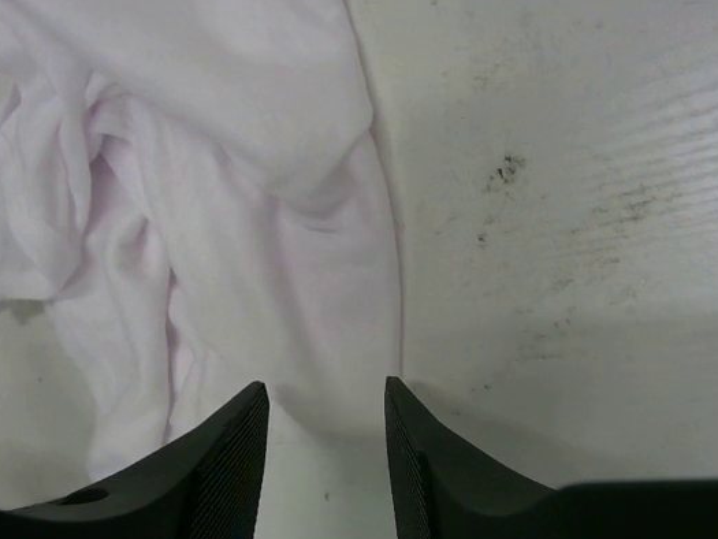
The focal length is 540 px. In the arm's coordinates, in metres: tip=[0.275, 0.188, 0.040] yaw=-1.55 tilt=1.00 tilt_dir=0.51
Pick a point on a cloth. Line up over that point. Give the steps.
Cloth: pixel (174, 186)
Going straight down, the gripper lands at: (370, 381)
Error right in the image ≈ -0.067 m
Error up in the image ≈ 0.066 m
Image right, in the arm's axes = (cos(yaw), sin(yaw)) = (cos(-1.55), sin(-1.55)) = (0.021, -1.000)
Image up, in the arm's axes = (-sin(yaw), cos(yaw)) = (1.000, 0.021)
Move = error right × image right + error up × image up = -0.067 × (0.021, -1.000) + 0.066 × (1.000, 0.021) = (0.065, 0.068) m
New position = tip + move = (0.275, 0.188) + (0.065, 0.068) = (0.340, 0.256) m
Distance to move = √(0.065² + 0.068²) = 0.094 m
Lined up to begin with (within 0.02 m)? 0.094 ≥ 0.02, so no
